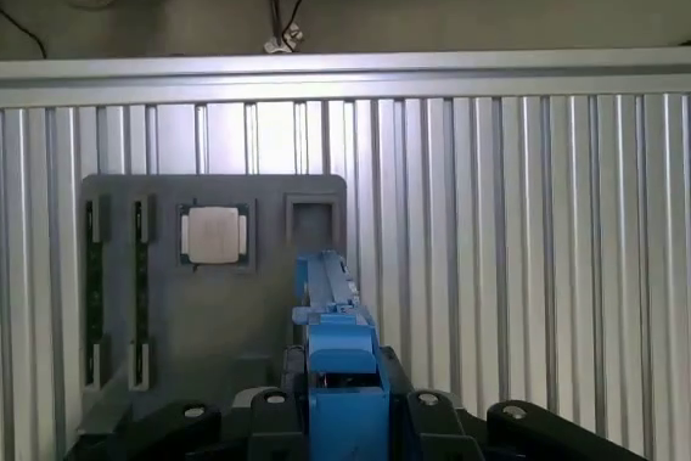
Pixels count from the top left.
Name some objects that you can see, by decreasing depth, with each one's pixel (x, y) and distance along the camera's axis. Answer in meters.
gray plastic board: [177, 330]; 0.368 m
white square chip: [209, 235]; 0.355 m
light blue plastic object: [348, 387]; 0.121 m

